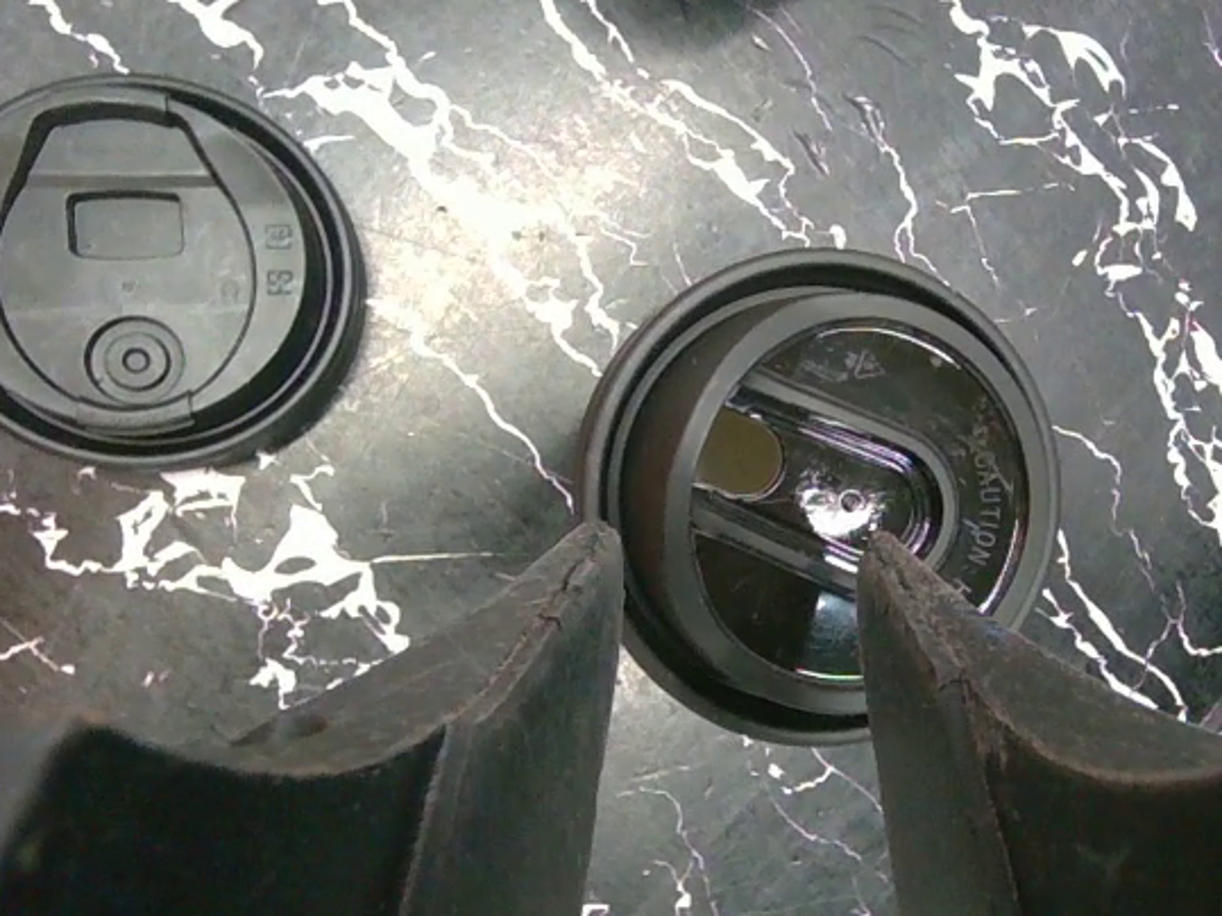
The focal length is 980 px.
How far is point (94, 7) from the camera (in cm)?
23.6
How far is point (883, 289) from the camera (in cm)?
17.8
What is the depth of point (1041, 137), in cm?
31.1
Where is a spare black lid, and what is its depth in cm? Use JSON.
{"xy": [137, 304], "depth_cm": 20.5}
